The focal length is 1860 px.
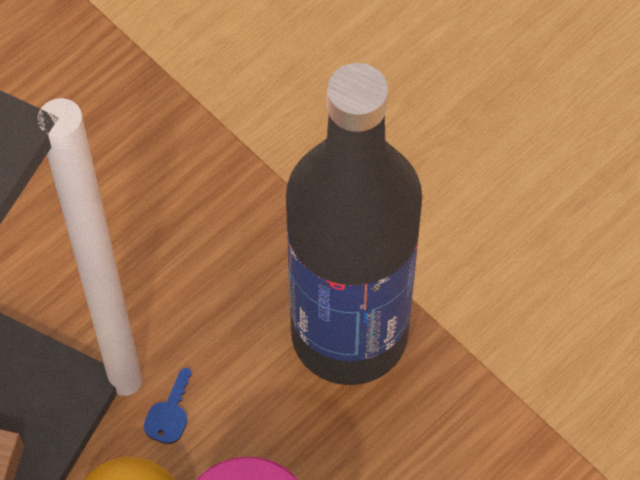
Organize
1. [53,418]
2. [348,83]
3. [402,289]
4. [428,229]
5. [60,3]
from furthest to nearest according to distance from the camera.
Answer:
1. [428,229]
2. [60,3]
3. [53,418]
4. [402,289]
5. [348,83]

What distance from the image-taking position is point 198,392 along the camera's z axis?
46.40 inches

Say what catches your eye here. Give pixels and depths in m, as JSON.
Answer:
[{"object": "key", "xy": [169, 413], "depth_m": 1.168}]

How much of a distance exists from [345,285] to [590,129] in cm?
115.9

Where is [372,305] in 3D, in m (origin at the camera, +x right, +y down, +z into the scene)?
(0.030, 0.038, 1.075)

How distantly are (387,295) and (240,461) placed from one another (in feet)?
0.42

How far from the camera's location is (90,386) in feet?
3.83

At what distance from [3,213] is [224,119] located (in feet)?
4.26

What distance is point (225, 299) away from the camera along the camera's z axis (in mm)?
1207

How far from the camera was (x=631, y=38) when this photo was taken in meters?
2.21

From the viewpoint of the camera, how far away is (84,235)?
0.97 meters

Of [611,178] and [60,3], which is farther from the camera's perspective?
[611,178]

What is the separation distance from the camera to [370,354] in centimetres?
114.0

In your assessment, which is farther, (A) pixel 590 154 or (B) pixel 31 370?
(A) pixel 590 154

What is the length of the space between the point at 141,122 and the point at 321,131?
2.948 ft

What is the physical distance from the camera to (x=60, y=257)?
1.22m

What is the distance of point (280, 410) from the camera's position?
1.17 meters

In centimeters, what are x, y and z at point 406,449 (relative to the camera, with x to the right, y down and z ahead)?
(5.4, 13.1, 116.1)
